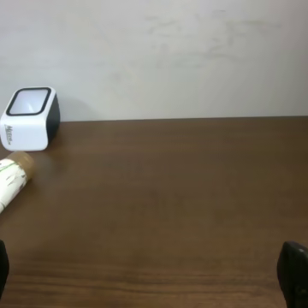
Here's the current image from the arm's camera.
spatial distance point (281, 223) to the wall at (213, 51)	0.363 m
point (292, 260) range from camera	0.088 m
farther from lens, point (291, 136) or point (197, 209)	point (291, 136)
